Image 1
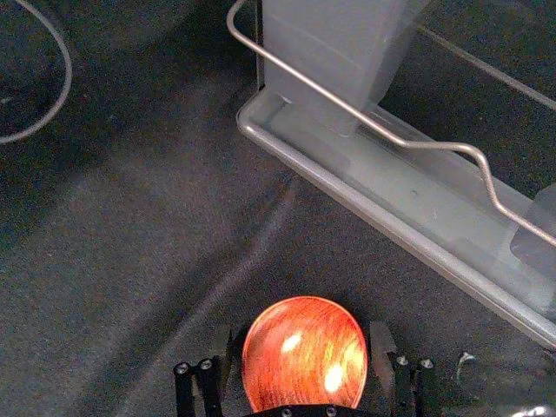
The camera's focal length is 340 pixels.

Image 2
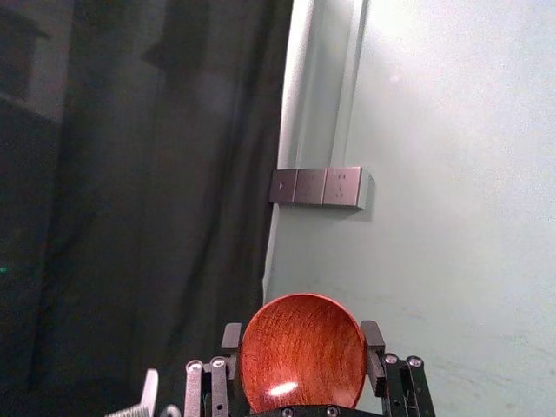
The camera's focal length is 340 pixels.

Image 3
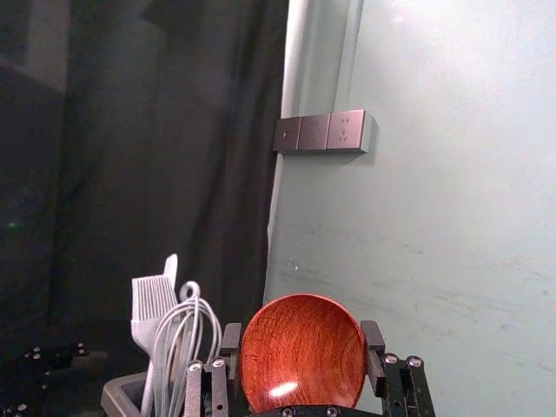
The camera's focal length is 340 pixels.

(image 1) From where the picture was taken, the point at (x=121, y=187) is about 0.215 metres away.
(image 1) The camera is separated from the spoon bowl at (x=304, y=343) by 0.165 metres.
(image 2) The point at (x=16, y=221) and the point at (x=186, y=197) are 0.335 metres apart.
